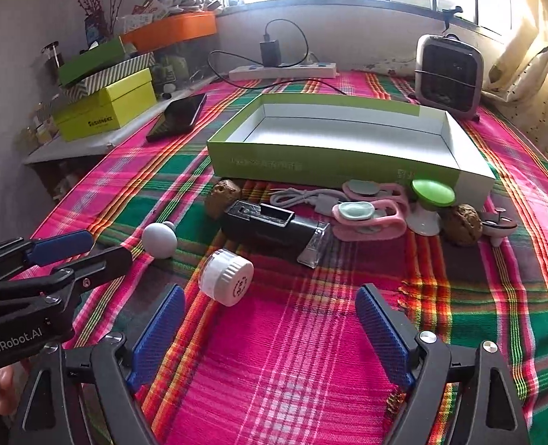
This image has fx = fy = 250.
Query: Which has the lower depth value, the small heater at <450, 72> or the white round jar at <225, 277>?
Result: It's the white round jar.
Query: Which has the lower depth value, the green-topped stand at <429, 201> or pixel <328, 122>?
Result: It's the green-topped stand at <429, 201>.
Query: Which has the lower depth value, pixel <329, 98> or the white ball knob at <159, 241>?
Result: It's the white ball knob at <159, 241>.
Query: Which has the lower depth value, the walnut at <463, 225> or pixel <224, 170>?
Result: It's the walnut at <463, 225>.
Query: Which has the lower depth value, pixel <190, 415> or pixel <463, 290>?
Result: It's pixel <190, 415>.
Query: Which has the lower depth value, pixel <129, 71> or pixel <256, 367>?
Result: It's pixel <256, 367>.
